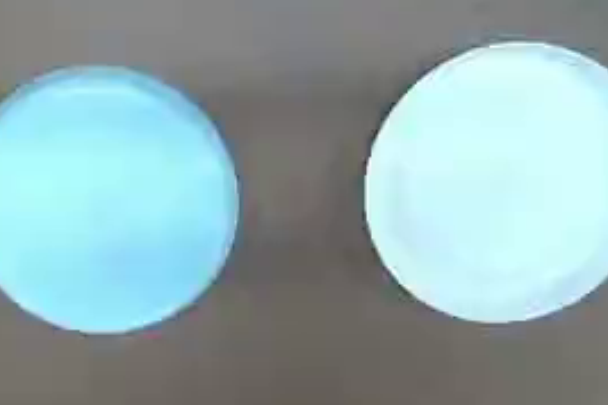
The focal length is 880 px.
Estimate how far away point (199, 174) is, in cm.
55.6
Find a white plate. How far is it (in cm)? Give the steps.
Pixel: (513, 183)
Edges: (510, 42), (510, 321)
Size in the image = 321 - 42 = 279 px
Physical size: about 18.6 cm
Distance = focal length * physical size / size in the image = 880 * 18.6 / 279 = 58.7 cm
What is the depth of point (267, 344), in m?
0.615
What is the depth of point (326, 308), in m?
0.607
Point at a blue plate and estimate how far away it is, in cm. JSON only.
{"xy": [101, 196], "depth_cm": 55.8}
